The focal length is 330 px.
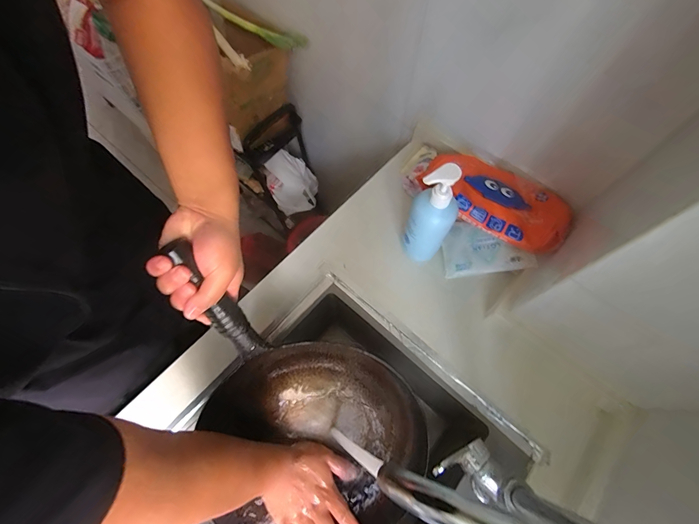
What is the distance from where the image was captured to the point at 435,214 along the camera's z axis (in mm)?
500

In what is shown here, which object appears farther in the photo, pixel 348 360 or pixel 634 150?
pixel 634 150

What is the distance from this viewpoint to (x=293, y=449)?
0.52 m

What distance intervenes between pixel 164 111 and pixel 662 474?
0.77 metres

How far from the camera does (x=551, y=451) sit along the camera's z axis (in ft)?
1.64

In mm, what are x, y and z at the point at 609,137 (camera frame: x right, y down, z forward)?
(521, -248, 640)

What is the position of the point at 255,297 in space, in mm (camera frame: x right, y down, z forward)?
(-166, 62, 597)

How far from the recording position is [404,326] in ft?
1.91

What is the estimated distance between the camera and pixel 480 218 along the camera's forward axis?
0.55 m

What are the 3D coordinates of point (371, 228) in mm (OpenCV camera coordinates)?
(46, -66, 657)

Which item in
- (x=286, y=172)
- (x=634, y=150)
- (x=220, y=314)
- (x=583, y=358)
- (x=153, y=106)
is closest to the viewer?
(x=153, y=106)

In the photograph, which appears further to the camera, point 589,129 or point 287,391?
point 589,129

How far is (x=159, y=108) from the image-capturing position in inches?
13.39

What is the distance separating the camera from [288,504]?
0.51 m

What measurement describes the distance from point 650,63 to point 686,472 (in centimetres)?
57.9

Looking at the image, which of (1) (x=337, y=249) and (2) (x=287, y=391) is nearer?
(2) (x=287, y=391)

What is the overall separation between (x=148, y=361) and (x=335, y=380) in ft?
0.97

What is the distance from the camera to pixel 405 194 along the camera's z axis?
2.243 ft

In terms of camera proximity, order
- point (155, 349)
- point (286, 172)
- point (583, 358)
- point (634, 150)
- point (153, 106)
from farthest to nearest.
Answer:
1. point (286, 172)
2. point (634, 150)
3. point (155, 349)
4. point (583, 358)
5. point (153, 106)

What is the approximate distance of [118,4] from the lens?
0.31 meters

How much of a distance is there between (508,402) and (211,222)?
513 millimetres

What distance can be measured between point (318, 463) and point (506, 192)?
550mm

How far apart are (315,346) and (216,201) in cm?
25.6
